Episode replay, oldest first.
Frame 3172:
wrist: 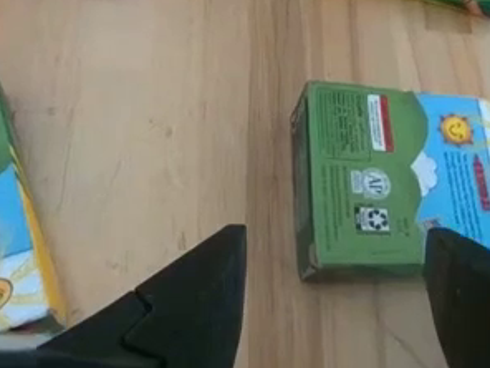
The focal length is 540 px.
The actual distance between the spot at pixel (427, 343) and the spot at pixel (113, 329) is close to 6.6 inches.
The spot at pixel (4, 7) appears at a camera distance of 9.2 inches.
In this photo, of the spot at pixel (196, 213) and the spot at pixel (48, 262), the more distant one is the spot at pixel (196, 213).
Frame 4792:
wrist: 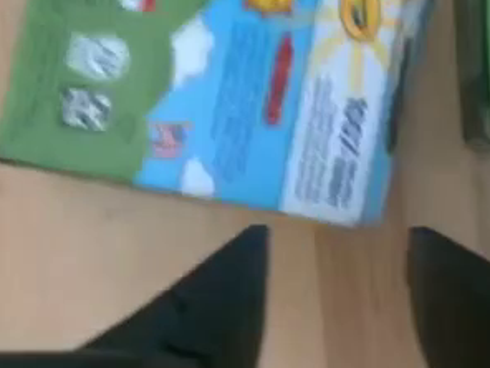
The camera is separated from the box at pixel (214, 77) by 5.3 inches.
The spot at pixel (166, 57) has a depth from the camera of 5.4 inches.
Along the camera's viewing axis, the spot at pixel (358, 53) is 5.2 inches out.
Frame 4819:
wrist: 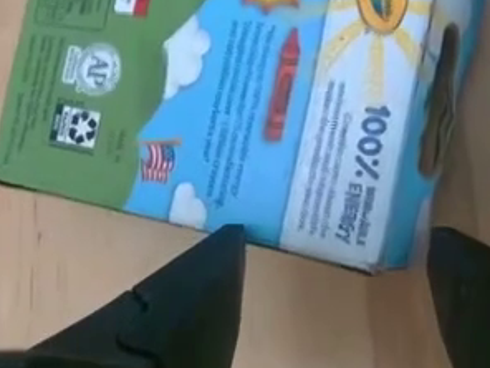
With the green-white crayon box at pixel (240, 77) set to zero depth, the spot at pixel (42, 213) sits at 2.1 inches.
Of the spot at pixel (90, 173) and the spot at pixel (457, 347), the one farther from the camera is the spot at pixel (90, 173).
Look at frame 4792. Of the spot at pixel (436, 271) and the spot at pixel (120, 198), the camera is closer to the spot at pixel (436, 271).
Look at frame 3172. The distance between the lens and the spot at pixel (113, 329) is 2.6 inches.
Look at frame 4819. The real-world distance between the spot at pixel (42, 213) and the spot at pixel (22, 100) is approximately 1.8 inches.
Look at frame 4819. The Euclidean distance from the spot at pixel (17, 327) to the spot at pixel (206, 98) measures 3.9 inches.
